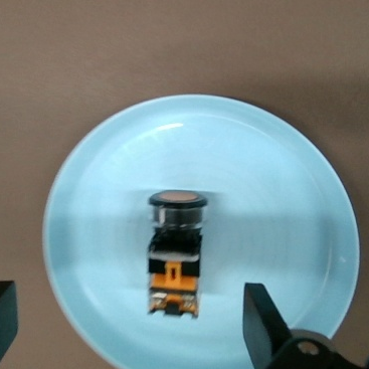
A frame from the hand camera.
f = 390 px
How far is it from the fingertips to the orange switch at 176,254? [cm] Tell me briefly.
Looks like 5.2 cm.
